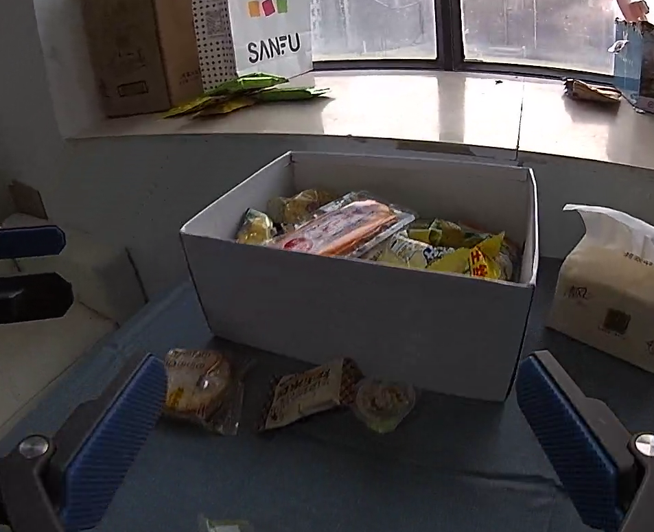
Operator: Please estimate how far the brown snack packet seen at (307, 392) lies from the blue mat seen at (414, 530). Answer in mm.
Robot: 130
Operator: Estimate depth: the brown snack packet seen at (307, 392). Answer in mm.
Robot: 310
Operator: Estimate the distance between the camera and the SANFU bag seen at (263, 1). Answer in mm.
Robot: 806
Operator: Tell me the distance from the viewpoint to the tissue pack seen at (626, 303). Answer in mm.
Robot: 289
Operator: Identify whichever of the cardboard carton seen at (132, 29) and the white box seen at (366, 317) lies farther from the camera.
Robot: cardboard carton
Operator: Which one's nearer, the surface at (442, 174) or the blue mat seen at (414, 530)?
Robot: blue mat seen at (414, 530)
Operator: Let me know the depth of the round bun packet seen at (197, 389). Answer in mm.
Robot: 338
